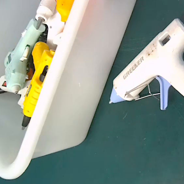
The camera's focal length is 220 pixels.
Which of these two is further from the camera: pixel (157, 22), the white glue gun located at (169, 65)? Pixel (157, 22).
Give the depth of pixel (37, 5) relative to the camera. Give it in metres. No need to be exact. About 0.56 metres.
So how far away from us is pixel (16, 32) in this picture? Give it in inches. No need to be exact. About 22 inches.
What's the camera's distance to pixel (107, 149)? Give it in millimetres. About 395 millimetres.
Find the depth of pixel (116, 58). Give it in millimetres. About 410 millimetres.
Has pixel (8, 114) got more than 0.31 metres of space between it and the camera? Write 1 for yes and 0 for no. 1
